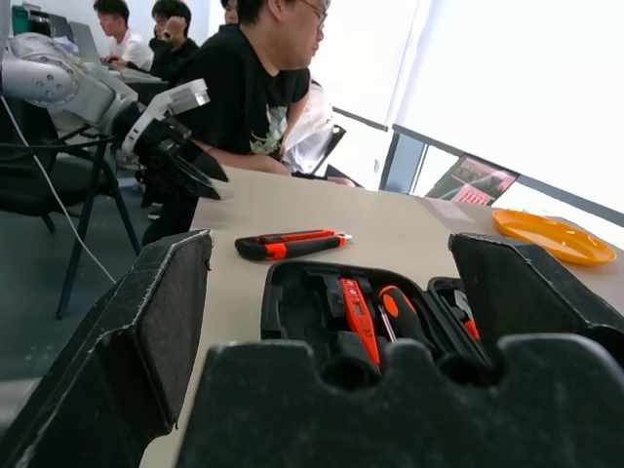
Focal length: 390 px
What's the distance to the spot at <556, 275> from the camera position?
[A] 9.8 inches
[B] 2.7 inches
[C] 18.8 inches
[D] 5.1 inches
[B]
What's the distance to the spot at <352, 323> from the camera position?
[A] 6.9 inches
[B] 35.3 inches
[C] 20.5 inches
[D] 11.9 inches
[D]
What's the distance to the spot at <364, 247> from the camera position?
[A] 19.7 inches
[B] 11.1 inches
[A]
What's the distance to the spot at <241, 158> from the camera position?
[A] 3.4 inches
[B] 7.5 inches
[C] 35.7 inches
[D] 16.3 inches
[C]
